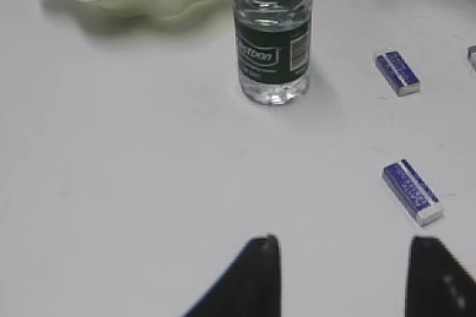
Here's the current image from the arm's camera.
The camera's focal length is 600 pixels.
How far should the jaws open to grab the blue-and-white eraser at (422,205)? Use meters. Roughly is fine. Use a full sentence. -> The true width of the blue-and-white eraser at (422,205) is 0.02 meters.
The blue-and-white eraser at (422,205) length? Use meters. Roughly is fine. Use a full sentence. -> The overall length of the blue-and-white eraser at (422,205) works out to 0.05 meters.
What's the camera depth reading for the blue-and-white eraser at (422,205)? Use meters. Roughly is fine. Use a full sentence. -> In this image, the depth of the blue-and-white eraser at (422,205) is roughly 0.42 meters.
